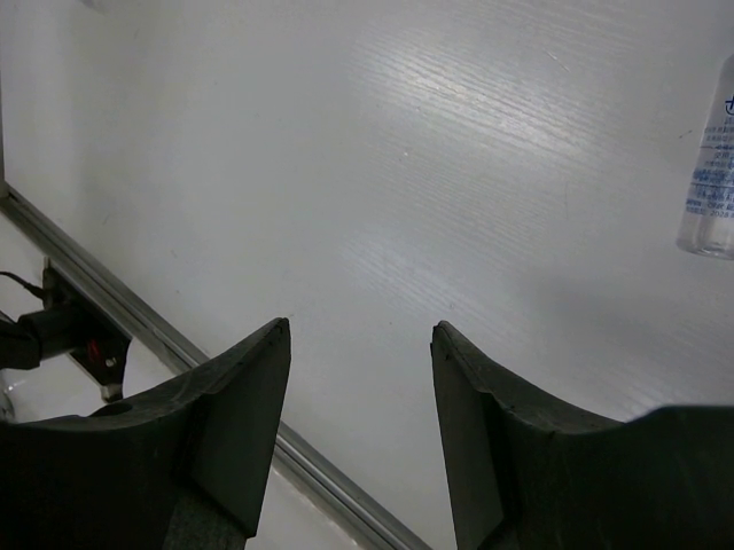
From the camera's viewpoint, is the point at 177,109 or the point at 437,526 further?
the point at 177,109

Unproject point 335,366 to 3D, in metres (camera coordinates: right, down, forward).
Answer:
(-0.035, 0.078, 0.373)

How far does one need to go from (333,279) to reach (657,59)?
246 mm

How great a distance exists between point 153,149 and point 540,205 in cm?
37.6

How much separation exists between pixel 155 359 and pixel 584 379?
1.483 feet

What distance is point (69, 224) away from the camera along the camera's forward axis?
22.57 inches

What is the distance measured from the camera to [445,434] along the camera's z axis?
120 millimetres

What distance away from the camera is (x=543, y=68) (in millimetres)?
245

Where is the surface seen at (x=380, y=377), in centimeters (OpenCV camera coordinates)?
(0.2, 8.2, 35.0)

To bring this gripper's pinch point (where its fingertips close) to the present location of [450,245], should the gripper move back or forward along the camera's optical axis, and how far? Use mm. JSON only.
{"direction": "forward", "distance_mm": 147}

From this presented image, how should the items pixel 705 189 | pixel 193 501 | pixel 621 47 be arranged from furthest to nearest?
1. pixel 621 47
2. pixel 705 189
3. pixel 193 501

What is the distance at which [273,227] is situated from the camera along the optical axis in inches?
14.88

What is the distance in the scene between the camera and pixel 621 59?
8.84 inches

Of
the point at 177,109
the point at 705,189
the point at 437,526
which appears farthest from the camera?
the point at 177,109

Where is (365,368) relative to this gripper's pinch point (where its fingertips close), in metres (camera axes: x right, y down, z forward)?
(-0.004, 0.057, 0.207)

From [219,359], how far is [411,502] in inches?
12.20

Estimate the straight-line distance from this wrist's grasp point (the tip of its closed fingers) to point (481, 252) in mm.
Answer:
157

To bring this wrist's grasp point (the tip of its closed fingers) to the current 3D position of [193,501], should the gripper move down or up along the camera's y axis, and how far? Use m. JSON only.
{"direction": "down", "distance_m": 0.019}

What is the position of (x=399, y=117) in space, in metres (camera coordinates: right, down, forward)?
(0.015, -0.102, 0.296)

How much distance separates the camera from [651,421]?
36 millimetres

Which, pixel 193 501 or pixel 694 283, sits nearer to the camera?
pixel 193 501

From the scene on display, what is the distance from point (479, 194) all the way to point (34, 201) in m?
0.635

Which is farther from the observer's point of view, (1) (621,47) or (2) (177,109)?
(2) (177,109)

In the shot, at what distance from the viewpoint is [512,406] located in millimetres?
78

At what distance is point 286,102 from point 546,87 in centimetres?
19.2

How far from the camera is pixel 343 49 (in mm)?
308

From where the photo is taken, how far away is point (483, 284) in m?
0.289
